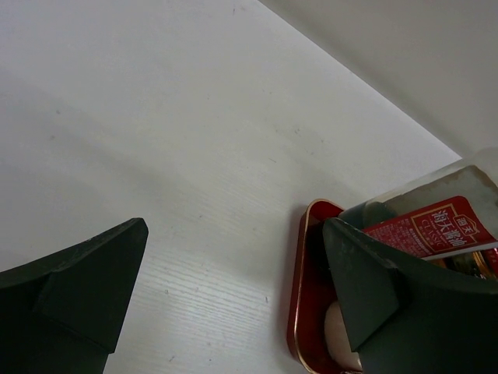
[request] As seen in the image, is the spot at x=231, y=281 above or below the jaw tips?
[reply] Below.
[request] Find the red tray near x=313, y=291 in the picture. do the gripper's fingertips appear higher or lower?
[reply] Higher.
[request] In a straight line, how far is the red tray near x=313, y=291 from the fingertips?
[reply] 7.0 inches.
